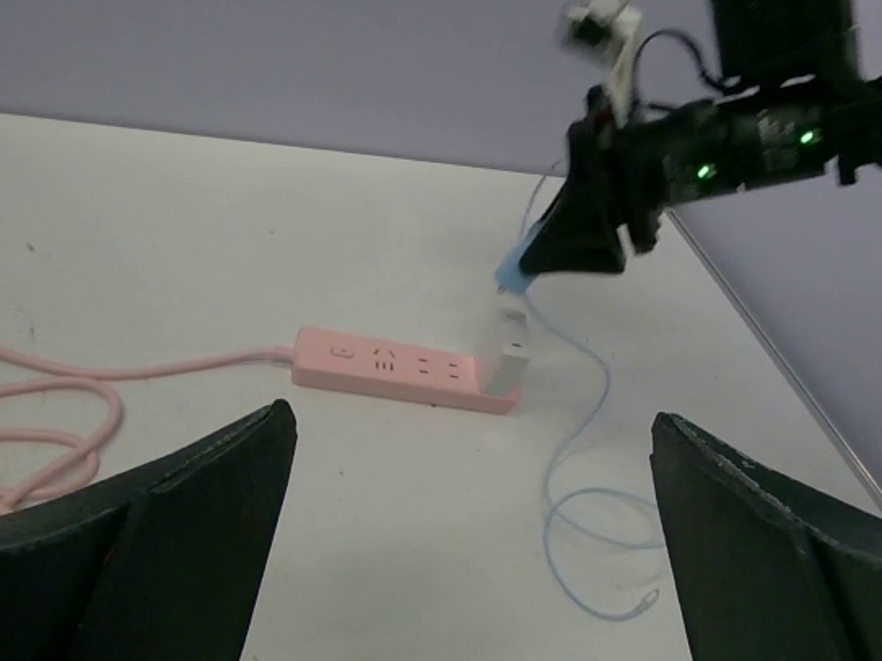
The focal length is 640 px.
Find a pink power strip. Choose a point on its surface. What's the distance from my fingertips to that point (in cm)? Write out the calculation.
Where the fingertips would meet: pixel (472, 423), depth ≈ 14.9 cm
Pink power strip: pixel (331, 360), depth ≈ 52.8 cm
Ahead = object depth - fingertip depth = 52.8 - 14.9 = 37.9 cm
Right of the fingertips ≈ -13.2 cm
Down from the fingertips ≈ -0.7 cm
Distance = √(ahead² + right² + down²) = √(37.9² + (-13.2)² + (-0.7)²) = 40.1 cm
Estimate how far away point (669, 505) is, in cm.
13.3
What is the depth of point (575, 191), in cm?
40.4
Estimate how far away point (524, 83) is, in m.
0.786
